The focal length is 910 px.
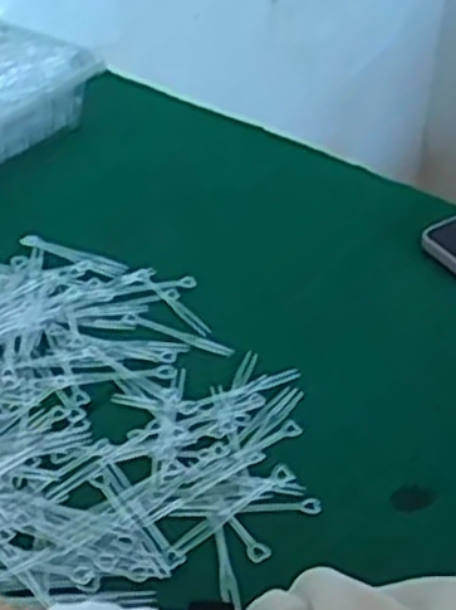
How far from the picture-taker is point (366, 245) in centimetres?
72.5

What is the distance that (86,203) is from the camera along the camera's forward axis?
82.7cm

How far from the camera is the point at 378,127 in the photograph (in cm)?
149.3

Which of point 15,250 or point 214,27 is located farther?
point 214,27

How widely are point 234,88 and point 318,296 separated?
23.89 inches

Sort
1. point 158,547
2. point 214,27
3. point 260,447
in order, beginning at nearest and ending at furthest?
point 158,547 < point 260,447 < point 214,27

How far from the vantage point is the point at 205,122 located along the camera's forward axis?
0.835 metres

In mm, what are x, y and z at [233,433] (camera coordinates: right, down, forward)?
(3, 79, 556)

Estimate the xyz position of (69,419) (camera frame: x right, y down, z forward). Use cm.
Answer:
(-9.8, 7.1, 57.2)

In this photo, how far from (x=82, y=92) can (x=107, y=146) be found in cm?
4.7

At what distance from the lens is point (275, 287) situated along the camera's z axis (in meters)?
0.746

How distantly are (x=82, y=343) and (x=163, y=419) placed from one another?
94 mm

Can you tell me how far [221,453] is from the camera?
0.545 meters

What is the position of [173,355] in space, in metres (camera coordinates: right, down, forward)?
(-0.036, 0.034, 0.616)

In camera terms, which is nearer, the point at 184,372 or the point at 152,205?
the point at 184,372

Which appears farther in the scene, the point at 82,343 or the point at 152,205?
the point at 152,205

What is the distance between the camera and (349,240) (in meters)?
0.728

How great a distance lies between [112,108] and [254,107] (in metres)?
0.473

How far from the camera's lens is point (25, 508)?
1.678 feet

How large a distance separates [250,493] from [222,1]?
82.0cm

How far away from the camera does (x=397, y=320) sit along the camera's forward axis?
0.699 metres

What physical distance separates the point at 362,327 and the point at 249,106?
0.648 m

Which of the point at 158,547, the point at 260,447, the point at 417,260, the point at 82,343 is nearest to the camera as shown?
the point at 158,547
